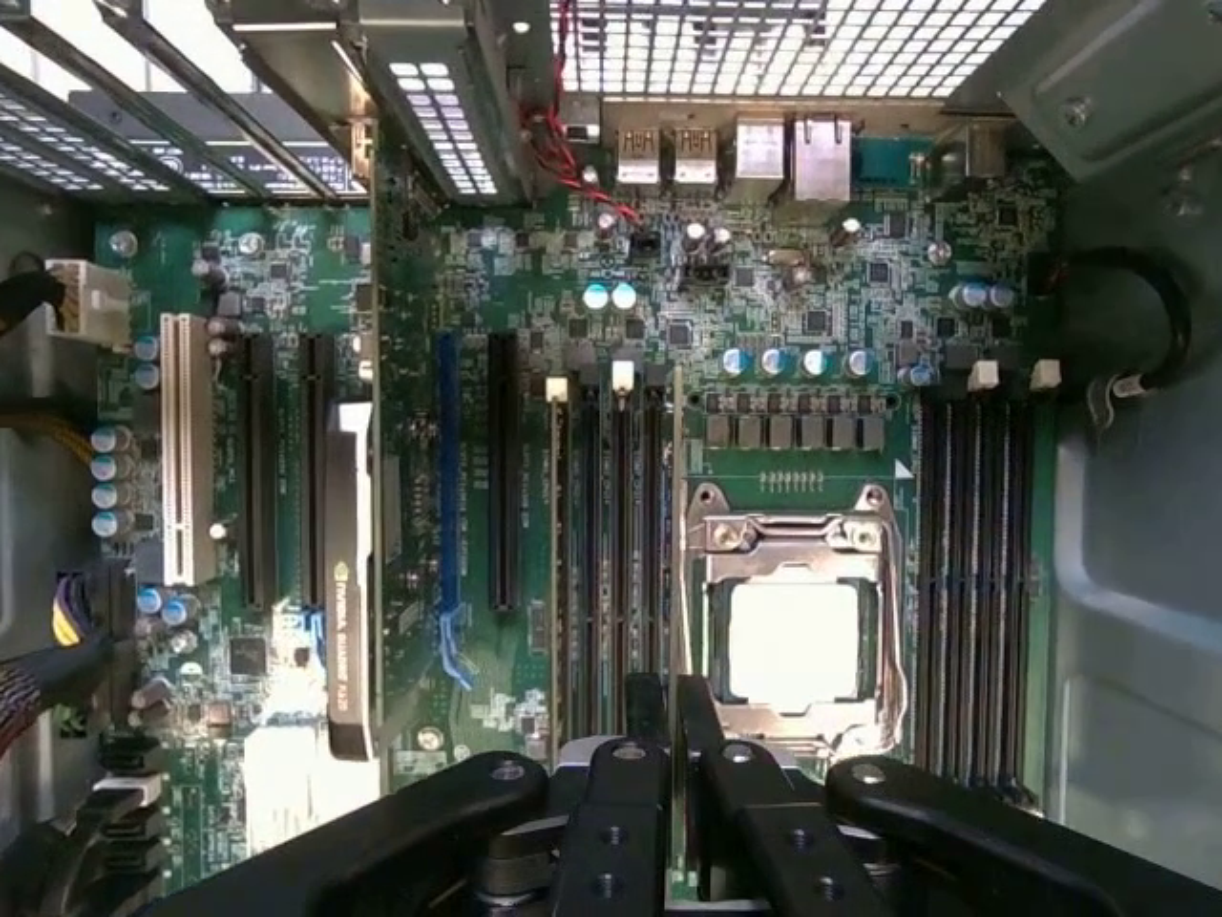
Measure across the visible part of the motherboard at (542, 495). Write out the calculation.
Actual size ≈ 31.9 cm
Edge pixels: (105, 541), (1050, 442)
Size in pixels = √((1050 − 105)² + (541 − 442)²) = 950 px
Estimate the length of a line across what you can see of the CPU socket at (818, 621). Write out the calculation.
Actual size ≈ 7.4 cm
Edge pixels: (682, 621), (900, 621)
Size in pixels = 900 − 682 = 218 px
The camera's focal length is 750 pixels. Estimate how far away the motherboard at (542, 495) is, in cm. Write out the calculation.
Depth = focal length × actual size ÷ size in pixels = 750 × 31.9 ÷ 950 = 25.2 cm
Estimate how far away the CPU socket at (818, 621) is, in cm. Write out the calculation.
Depth = focal length × actual size ÷ size in pixels = 750 × 7.4 ÷ 218 = 25.5 cm
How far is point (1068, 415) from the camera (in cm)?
25.0
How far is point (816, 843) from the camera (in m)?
0.08
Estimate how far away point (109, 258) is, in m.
0.25
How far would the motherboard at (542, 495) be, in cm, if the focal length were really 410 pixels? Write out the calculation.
Depth = focal length × actual size ÷ size in pixels = 410 × 31.9 ÷ 950 = 13.8 cm
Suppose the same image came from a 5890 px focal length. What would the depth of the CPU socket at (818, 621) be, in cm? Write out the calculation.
Depth = focal length × actual size ÷ size in pixels = 5890 × 7.4 ÷ 218 = 199.9 cm
